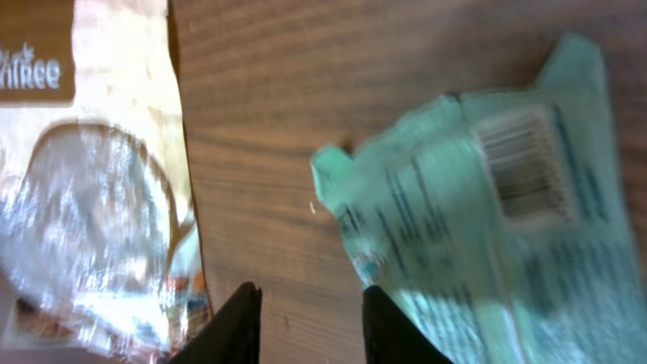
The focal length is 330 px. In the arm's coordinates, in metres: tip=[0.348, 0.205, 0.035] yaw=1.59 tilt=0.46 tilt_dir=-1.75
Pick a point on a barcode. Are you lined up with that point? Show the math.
Barcode: at (518, 143)
Going straight down, the gripper lands at: (367, 236)
Gap right in the image ≈ 0.043 m
Gap up in the image ≈ 0.046 m
Image right, in the arm's axes = (cos(yaw), sin(yaw)) = (cos(1.59), sin(1.59)) = (-0.019, 1.000)
Image up, in the arm's axes = (-sin(yaw), cos(yaw)) = (-1.000, -0.019)
Move = gap right · image right + gap up · image up = 0.043 · (-0.019, 1.000) + 0.046 · (-1.000, -0.019) = (-0.047, 0.042) m
New position = tip + move = (0.348, 0.205) + (-0.047, 0.042) = (0.301, 0.247) m
Distance to move = √((-0.047)² + 0.042²) = 0.063 m
Lined up (within 0.02 m)? 0.063 ≥ 0.02, so no
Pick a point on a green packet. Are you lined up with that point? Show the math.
Green packet: at (475, 203)
Going straight down, the gripper lands at: (367, 236)
Gap right in the image ≈ 0.036 m
Gap up in the image ≈ 0.029 m
Image right, in the arm's axes = (cos(yaw), sin(yaw)) = (cos(1.59), sin(1.59)) = (-0.019, 1.000)
Image up, in the arm's axes = (-sin(yaw), cos(yaw)) = (-1.000, -0.019)
Move = gap right · image right + gap up · image up = 0.036 · (-0.019, 1.000) + 0.029 · (-1.000, -0.019) = (-0.030, 0.035) m
New position = tip + move = (0.348, 0.205) + (-0.030, 0.035) = (0.318, 0.240) m
Distance to move = √((-0.030)² + 0.035²) = 0.046 m
Lined up (within 0.02 m)? 0.046 ≥ 0.02, so no
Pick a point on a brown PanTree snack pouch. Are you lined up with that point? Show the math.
Brown PanTree snack pouch: at (102, 261)
Going straight down, the gripper lands at: (367, 236)
Gap right in the image ≈ -0.142 m
Gap up in the image ≈ -0.037 m
Image right, in the arm's axes = (cos(yaw), sin(yaw)) = (cos(1.59), sin(1.59)) = (-0.019, 1.000)
Image up, in the arm's axes = (-sin(yaw), cos(yaw)) = (-1.000, -0.019)
Move = gap right · image right + gap up · image up = -0.142 · (-0.019, 1.000) + (-0.037) · (-1.000, -0.019) = (0.040, -0.141) m
New position = tip + move = (0.348, 0.205) + (0.040, -0.141) = (0.388, 0.064) m
Distance to move = √(0.040² + (-0.141)²) = 0.147 m
Lined up (within 0.02 m)? 0.147 ≥ 0.02, so no
